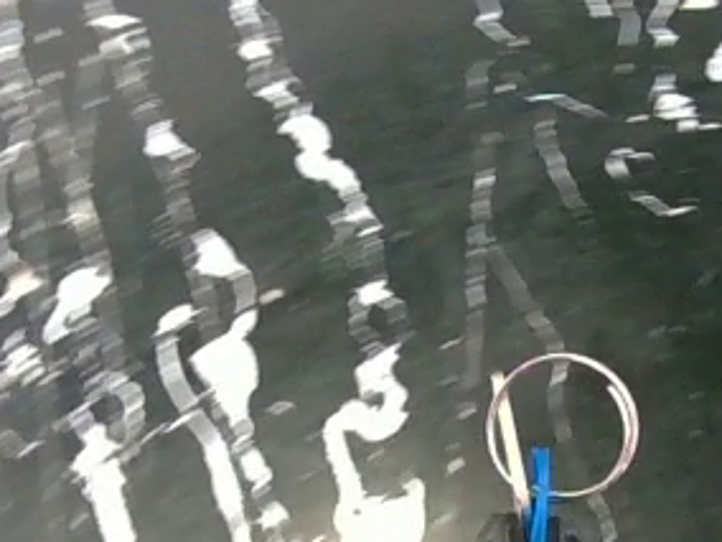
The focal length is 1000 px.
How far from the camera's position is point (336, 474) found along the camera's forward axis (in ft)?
0.86

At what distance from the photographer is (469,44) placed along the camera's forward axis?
0.26 meters

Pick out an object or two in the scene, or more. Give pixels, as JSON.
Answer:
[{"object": "small ring", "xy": [606, 466]}, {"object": "blue-headed key", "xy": [537, 515]}]

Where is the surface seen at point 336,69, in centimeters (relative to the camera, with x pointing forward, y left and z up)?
(27.1, 0.5, 5.1)

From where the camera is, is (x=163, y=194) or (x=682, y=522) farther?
(x=163, y=194)

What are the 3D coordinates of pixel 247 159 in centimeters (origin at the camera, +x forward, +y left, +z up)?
(27.8, 2.8, 2.8)

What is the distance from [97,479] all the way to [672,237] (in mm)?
169

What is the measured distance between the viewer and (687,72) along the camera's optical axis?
23.9 centimetres

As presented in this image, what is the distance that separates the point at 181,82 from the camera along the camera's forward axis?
0.29 m

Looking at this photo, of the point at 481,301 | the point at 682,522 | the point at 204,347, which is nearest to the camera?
the point at 682,522

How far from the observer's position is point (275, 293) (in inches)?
10.70

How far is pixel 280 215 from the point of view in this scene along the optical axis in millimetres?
273

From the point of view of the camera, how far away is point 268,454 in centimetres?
26.9

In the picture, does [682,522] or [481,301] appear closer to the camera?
[682,522]

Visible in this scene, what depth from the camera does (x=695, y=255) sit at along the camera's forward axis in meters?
0.23

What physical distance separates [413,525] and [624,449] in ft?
0.19

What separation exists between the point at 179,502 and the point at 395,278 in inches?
3.37

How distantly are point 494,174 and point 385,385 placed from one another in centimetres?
6.0
